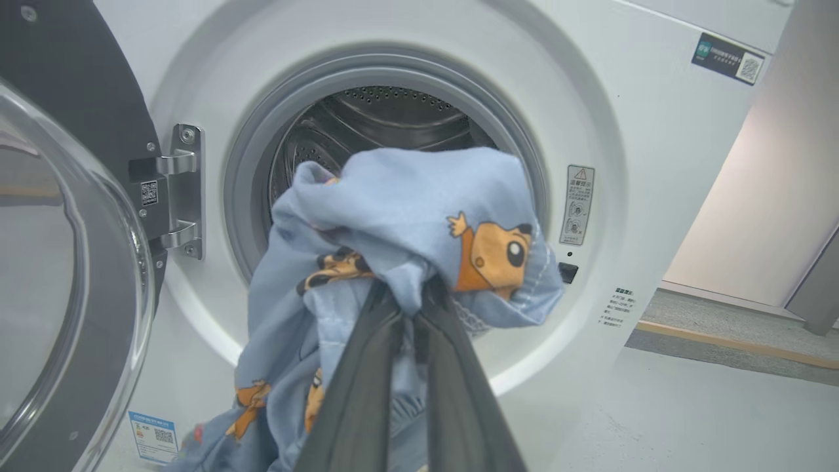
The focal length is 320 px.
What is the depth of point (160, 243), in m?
0.296
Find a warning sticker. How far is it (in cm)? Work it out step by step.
Location: (581, 174)
Endpoints: (573, 244), (582, 166)
Size in pixels = √((582 - 573)² + (244 - 166)²) = 79 px
Physical size ≈ 8.2 cm
Depth = focal length × physical size / size in pixels = 320 × 8.2 / 79 = 33.2 cm
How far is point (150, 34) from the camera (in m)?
0.272
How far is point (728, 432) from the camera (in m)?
0.843
